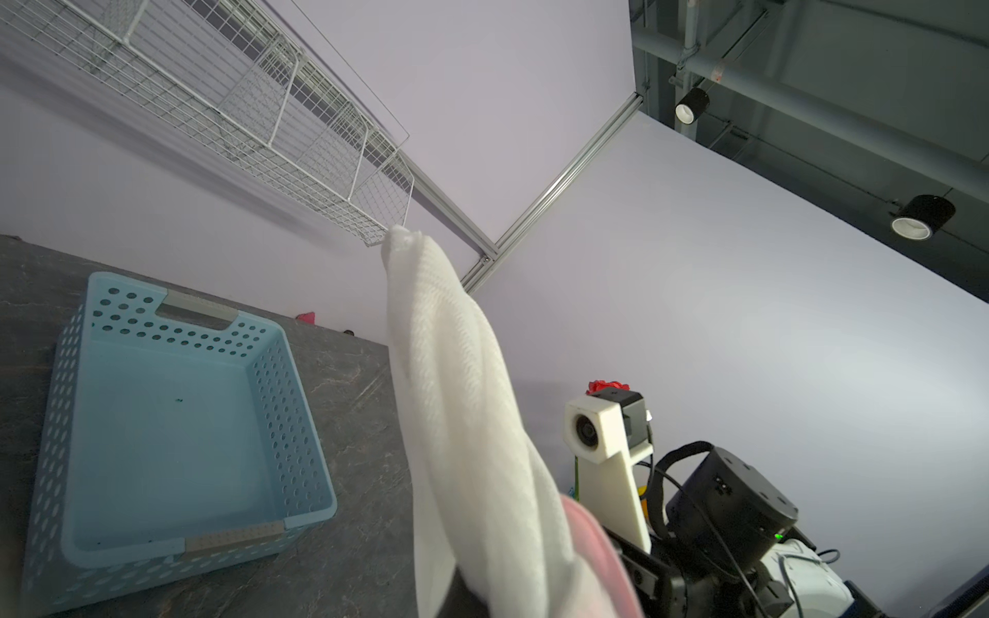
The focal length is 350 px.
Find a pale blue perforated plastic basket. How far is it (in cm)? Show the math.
Pixel: (183, 479)
Edge pixels: (102, 272), (184, 576)
Apparent size = √((184 − 102)² + (576 − 272)²) = 315 px
True size ≈ 29.9 cm
Distance = focal length × true size / apparent size = 350 × 29.9 / 315 = 33.2 cm
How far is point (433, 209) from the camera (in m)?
0.775
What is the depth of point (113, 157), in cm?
42.9
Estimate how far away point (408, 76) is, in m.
0.552
